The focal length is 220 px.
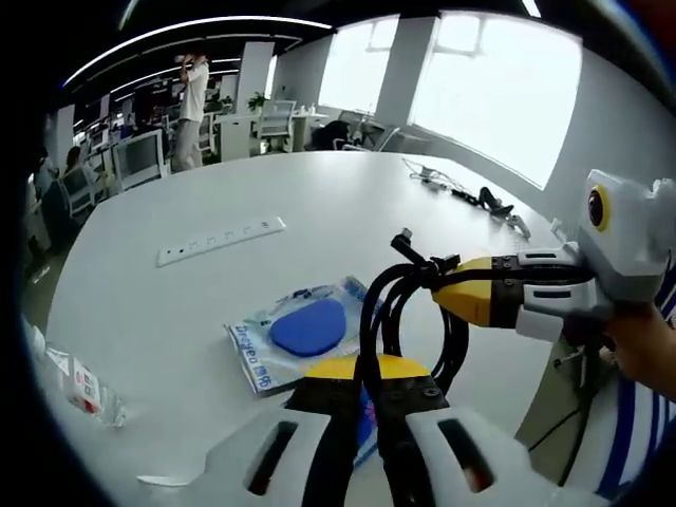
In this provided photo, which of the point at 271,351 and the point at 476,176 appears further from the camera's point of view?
the point at 476,176

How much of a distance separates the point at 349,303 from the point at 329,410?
26.9 centimetres

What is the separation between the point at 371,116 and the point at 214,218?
3022 mm

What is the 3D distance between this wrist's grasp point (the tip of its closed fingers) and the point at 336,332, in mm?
169

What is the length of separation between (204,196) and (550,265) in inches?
28.80

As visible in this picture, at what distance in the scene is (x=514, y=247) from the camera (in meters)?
0.640

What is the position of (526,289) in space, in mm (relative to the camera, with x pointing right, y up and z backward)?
(102, -18, -108)

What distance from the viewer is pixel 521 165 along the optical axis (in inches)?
61.01

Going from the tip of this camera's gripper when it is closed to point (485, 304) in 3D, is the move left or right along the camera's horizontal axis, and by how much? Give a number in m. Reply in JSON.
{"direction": "right", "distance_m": 0.080}

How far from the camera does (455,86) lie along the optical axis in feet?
5.591

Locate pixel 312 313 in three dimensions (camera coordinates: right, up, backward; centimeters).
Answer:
(-6.7, -7.4, -30.3)

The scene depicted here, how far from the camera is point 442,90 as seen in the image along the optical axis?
1849mm

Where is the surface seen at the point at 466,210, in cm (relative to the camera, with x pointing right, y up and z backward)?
(40.5, 18.9, -77.0)

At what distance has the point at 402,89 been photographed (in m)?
2.166

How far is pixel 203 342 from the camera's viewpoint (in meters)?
0.234

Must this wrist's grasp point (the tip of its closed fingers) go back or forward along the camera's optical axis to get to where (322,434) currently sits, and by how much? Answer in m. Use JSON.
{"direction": "back", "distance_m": 0.075}

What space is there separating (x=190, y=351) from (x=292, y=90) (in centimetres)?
566.7

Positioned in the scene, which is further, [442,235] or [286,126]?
[286,126]

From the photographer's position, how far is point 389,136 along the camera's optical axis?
153.0cm

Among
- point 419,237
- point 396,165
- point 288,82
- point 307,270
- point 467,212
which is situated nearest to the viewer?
point 307,270

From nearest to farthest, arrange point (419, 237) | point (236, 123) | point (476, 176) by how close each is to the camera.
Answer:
point (419, 237) < point (476, 176) < point (236, 123)

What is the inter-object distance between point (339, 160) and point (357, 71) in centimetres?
306.0

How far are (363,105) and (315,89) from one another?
4.913 ft

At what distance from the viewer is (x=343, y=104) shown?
120.85 inches

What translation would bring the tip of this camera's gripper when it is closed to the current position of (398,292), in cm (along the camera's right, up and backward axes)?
(2.7, 3.0, -1.7)

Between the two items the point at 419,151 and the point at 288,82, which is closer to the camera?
the point at 419,151

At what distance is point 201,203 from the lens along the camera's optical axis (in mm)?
487
